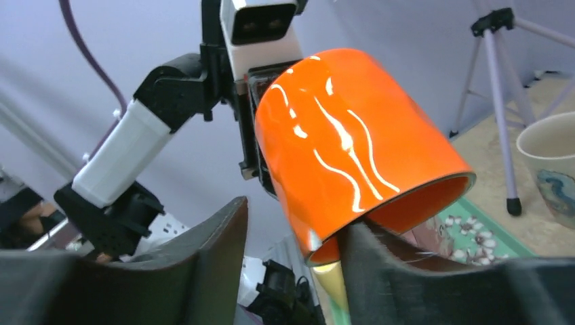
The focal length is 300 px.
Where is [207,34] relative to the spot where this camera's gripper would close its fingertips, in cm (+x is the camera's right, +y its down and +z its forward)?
(-7.8, -15.0, 12.7)

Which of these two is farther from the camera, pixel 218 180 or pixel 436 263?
pixel 218 180

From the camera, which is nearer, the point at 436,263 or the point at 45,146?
the point at 436,263

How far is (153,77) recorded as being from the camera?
0.290 meters

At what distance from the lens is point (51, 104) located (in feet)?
2.060

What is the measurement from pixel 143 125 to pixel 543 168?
483 millimetres

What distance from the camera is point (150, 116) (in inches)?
12.39

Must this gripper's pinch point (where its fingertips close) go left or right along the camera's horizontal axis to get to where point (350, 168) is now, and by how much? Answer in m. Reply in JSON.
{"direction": "right", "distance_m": 0.024}

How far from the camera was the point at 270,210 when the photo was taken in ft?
2.558

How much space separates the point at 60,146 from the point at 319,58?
74.8 cm

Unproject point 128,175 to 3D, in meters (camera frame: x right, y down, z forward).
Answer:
(-0.208, 0.011, 0.371)

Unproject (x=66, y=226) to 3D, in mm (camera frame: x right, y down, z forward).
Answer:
(-822, 218, 1058)

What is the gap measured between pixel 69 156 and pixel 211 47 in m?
0.591

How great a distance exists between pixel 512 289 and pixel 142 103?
0.338 meters

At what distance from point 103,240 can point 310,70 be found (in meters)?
0.416

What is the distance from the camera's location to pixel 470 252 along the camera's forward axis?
46.3 cm

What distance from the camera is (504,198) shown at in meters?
0.503

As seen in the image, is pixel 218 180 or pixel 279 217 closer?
pixel 218 180

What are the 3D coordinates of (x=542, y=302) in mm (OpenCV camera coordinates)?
(27, 15, 31)

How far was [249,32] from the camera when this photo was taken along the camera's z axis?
0.663ft

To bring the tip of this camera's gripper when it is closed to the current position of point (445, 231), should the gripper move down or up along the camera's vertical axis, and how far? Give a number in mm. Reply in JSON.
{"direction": "down", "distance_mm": 82}

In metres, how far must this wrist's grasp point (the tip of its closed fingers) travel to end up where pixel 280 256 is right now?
0.651

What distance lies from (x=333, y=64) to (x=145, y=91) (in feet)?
0.781

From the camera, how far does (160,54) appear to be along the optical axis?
62.8 cm

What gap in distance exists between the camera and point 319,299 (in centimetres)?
57.9

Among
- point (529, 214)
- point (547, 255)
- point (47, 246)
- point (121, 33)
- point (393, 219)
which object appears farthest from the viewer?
point (47, 246)

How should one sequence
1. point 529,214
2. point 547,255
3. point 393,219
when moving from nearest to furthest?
point 393,219 < point 547,255 < point 529,214
